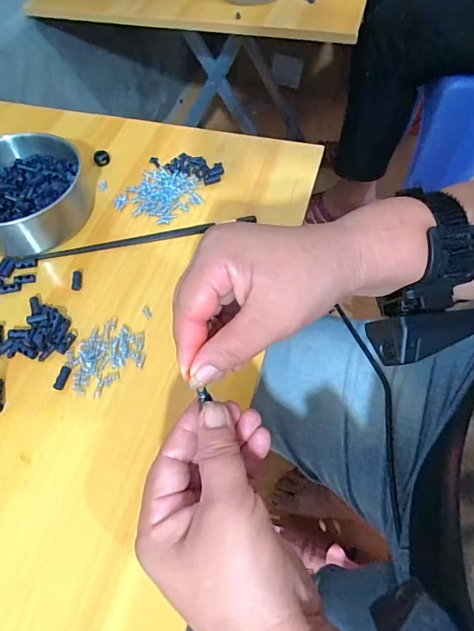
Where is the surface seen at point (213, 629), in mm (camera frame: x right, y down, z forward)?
(-10, 128, 179)

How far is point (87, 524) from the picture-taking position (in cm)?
27.4

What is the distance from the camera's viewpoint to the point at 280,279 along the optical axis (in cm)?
21.1

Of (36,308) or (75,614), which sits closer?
(75,614)

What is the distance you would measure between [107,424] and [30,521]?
2.96 inches

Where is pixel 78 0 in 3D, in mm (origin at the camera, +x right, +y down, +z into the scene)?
(-252, -502, 636)

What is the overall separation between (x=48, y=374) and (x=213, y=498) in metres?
0.192

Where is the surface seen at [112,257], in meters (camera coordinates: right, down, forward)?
(-0.118, -0.055, 0.390)

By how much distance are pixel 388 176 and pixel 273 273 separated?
78.5 cm

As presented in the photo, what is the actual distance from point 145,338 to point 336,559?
514 mm

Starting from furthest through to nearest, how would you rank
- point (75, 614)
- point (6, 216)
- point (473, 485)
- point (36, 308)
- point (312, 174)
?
point (312, 174)
point (6, 216)
point (36, 308)
point (75, 614)
point (473, 485)

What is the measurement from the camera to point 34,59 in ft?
2.198

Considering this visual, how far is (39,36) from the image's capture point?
0.688 m

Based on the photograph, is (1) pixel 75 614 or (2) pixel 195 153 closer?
(1) pixel 75 614

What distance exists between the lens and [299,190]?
1.432ft

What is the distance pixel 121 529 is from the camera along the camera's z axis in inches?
10.74

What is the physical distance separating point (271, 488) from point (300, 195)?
0.517 meters

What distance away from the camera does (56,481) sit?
289mm

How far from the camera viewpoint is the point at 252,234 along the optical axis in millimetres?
218

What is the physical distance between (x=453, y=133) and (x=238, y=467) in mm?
690

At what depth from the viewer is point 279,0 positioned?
0.641 m

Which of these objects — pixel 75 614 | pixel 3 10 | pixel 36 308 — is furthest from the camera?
pixel 3 10

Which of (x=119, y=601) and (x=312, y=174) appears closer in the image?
(x=119, y=601)
